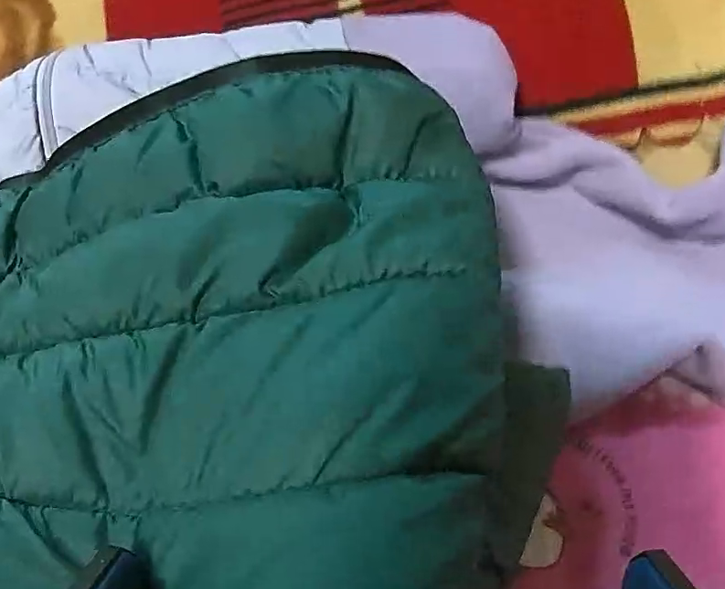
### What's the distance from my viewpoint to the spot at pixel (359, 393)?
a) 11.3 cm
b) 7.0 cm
a

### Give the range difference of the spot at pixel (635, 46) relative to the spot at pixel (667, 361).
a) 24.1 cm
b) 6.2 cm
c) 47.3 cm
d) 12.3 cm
b

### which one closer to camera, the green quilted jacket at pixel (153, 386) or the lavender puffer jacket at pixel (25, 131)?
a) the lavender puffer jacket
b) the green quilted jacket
b

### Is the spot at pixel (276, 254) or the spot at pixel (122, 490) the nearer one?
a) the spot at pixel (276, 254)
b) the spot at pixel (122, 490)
b

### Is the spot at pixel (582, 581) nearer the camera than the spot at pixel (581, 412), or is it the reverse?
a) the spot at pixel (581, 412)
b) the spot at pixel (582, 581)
b

